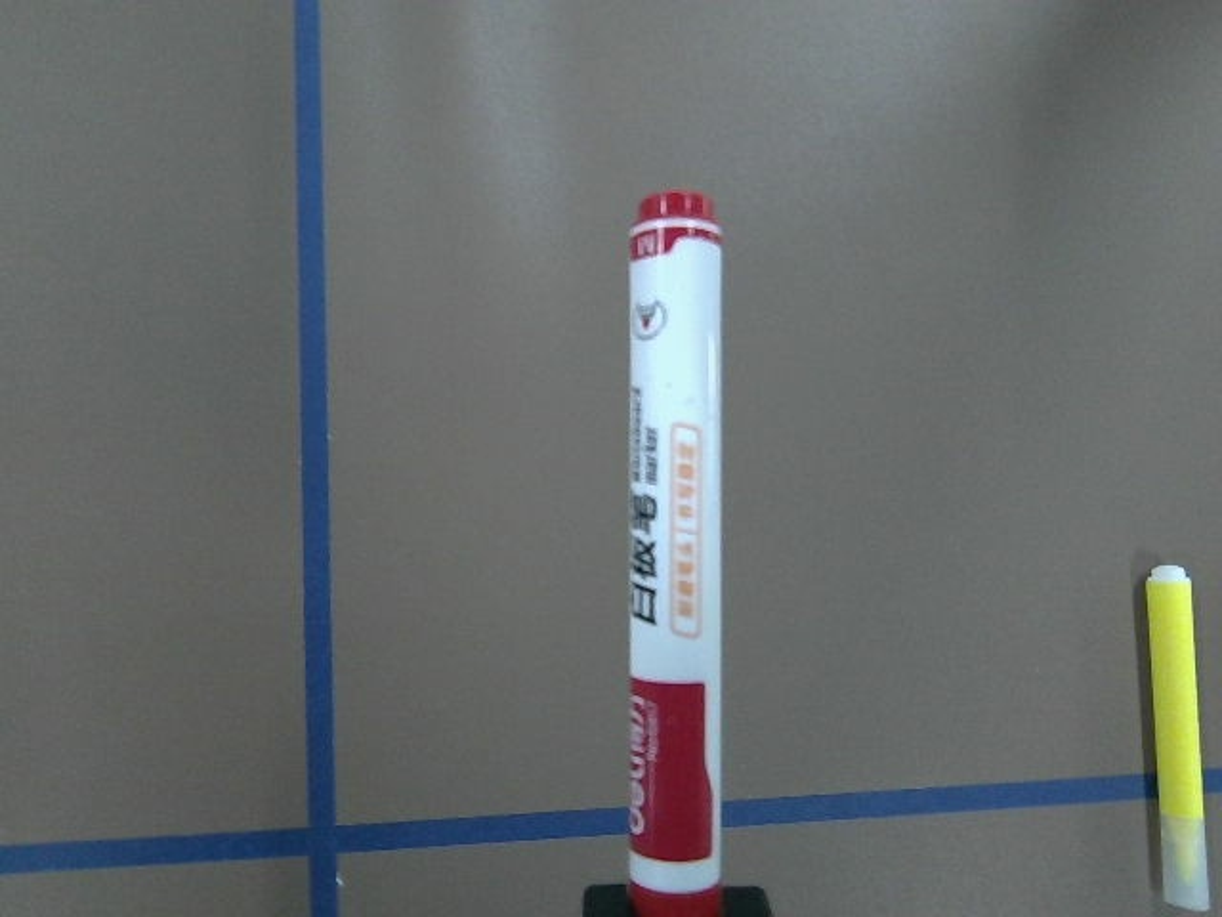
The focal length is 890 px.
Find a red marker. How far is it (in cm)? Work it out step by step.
Pixel: (676, 234)
Edges: (631, 554), (718, 554)
Apparent size = 718 - 631 = 87 px
True size ≈ 1.3 cm
Distance = focal length * true size / apparent size = 890 * 1.3 / 87 = 13.3 cm
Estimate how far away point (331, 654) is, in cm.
32.8
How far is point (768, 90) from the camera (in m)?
0.35
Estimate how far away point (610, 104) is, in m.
0.35
